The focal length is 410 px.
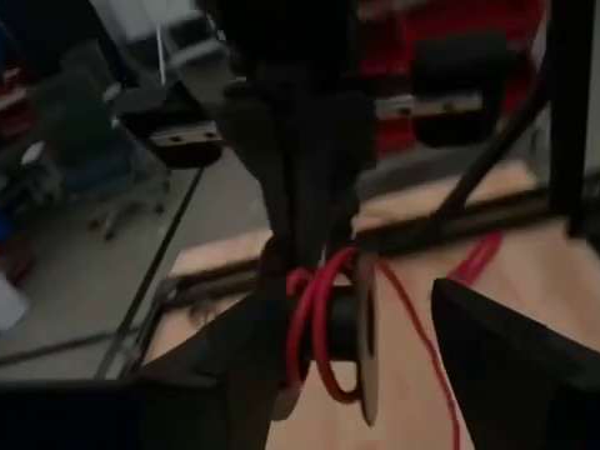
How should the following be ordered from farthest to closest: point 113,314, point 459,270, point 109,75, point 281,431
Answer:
point 109,75
point 113,314
point 459,270
point 281,431

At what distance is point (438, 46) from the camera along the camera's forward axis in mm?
167

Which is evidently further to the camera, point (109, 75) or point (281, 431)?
point (109, 75)

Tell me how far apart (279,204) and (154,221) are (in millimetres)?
3003

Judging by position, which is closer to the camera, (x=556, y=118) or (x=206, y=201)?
(x=556, y=118)

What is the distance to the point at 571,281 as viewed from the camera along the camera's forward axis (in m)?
0.507

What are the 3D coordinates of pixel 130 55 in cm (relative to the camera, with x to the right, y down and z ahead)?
(-190.3, -191.1, 470.0)

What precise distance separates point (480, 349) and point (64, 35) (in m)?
4.917

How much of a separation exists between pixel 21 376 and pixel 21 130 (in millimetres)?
2316

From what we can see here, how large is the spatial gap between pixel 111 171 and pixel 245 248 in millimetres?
2456

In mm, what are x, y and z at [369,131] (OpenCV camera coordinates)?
(32, -42, 182)

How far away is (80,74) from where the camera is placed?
9.694ft

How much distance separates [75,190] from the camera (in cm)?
295.8

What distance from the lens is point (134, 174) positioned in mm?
3433

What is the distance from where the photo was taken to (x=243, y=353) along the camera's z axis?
0.070 metres

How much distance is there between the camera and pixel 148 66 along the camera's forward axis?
15.710 feet

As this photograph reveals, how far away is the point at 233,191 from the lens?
2933mm
